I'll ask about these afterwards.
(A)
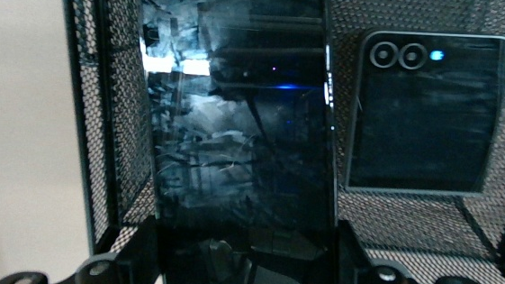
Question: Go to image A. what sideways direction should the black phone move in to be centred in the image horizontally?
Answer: left

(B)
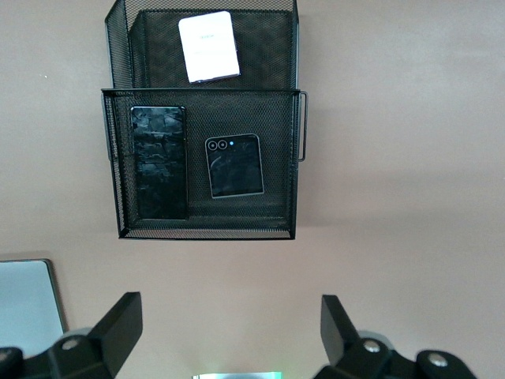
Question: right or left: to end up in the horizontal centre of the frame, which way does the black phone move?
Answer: right

